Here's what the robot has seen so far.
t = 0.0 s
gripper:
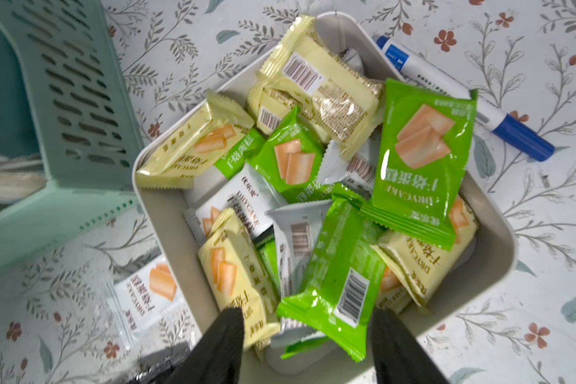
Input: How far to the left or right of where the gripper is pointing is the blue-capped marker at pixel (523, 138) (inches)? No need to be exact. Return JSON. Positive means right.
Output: {"right_in": 6}
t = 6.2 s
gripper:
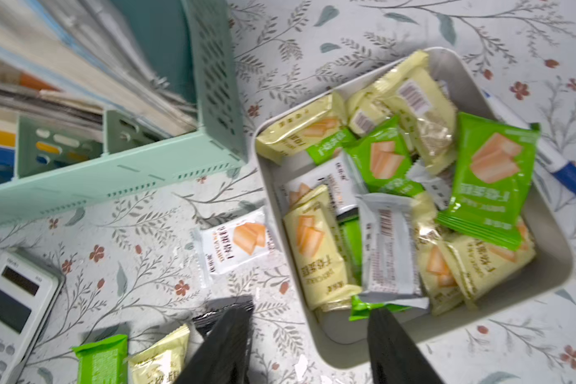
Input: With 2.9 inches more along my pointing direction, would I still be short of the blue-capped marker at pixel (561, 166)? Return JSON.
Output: {"answer": true}
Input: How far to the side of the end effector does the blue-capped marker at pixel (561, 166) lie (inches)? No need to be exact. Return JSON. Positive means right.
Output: {"right_in": 8}
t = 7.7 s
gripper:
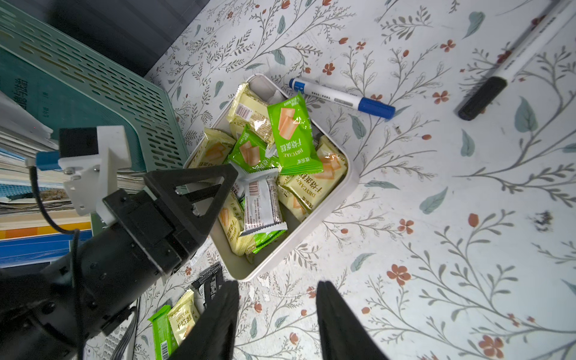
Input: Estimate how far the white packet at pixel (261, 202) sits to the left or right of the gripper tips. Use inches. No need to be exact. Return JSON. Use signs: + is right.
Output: {"right_in": -1}
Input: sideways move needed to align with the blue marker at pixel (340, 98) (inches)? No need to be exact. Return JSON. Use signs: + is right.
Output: {"right_in": 3}
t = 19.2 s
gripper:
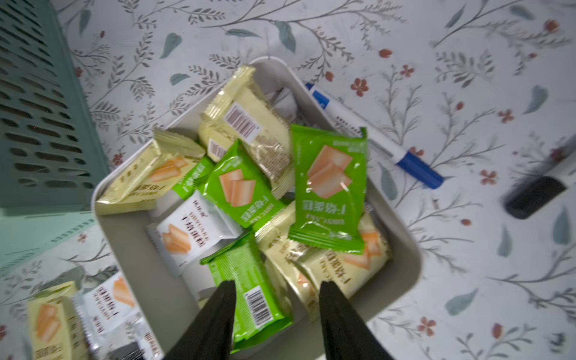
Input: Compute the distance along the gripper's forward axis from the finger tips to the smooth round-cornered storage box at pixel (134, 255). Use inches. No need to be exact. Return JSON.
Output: {"answer_in": 2}
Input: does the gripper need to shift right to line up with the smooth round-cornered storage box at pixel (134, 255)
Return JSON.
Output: {"answer": false}
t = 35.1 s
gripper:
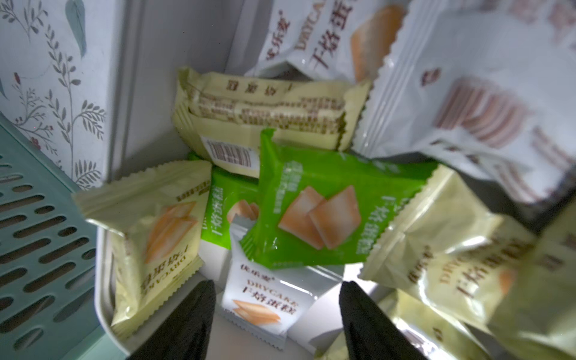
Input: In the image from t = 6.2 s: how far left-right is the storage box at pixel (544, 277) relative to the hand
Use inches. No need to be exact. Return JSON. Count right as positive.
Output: {"right_in": 6}
